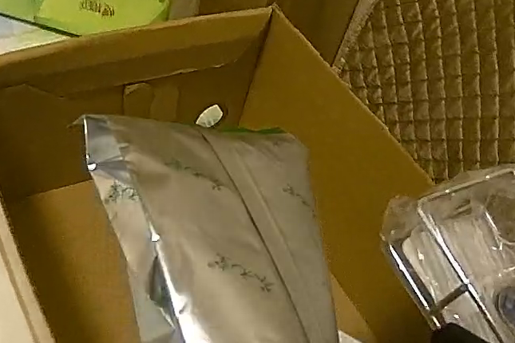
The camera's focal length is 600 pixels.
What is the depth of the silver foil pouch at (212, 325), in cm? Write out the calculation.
Actual size ≈ 4.4 cm
Opposite edges: (141, 339), (332, 303)
Apparent size = sqrt((332 - 141)^2 + (339 - 303)^2) = 194 px
Depth = focal length * actual size / apparent size = 600 * 4.4 / 194 = 13.6 cm
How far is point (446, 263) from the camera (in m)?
0.205
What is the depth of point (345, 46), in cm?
92.0
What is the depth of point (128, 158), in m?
0.132
